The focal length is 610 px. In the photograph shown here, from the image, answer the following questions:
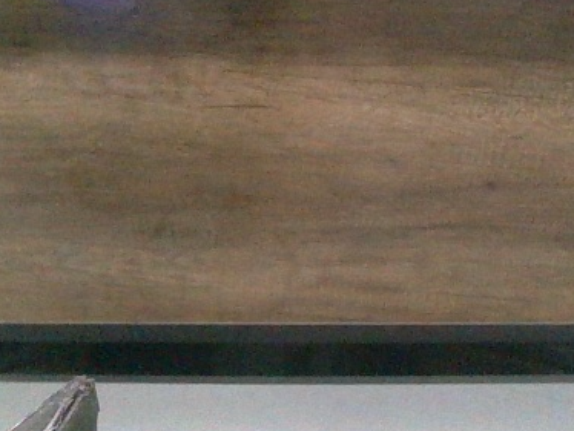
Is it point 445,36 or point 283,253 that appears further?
point 283,253

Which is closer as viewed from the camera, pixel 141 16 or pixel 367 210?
pixel 141 16

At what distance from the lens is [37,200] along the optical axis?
0.694 metres

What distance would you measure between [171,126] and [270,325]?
28.0 centimetres

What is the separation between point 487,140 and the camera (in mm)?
658

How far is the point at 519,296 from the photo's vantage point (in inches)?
29.58

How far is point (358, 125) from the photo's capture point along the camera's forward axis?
0.649 m

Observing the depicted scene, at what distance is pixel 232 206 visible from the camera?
69.7cm

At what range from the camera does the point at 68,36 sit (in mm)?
615

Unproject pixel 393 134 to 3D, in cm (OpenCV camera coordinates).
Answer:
(11.3, -8.5, 65.5)

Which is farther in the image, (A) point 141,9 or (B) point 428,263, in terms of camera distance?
(B) point 428,263

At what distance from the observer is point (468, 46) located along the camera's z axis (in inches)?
24.32

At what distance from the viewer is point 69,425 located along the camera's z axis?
0.283 ft

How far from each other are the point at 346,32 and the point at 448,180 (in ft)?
0.646

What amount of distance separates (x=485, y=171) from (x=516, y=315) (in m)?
0.209

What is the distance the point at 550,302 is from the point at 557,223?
0.114m

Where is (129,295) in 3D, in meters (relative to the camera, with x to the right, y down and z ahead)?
(-0.194, 0.099, 0.750)

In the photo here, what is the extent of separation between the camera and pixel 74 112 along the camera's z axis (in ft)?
2.120

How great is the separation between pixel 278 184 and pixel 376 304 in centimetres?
20.2

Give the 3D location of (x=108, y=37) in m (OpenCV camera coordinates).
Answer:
(-0.175, -0.174, 0.615)

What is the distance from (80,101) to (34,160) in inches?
3.58
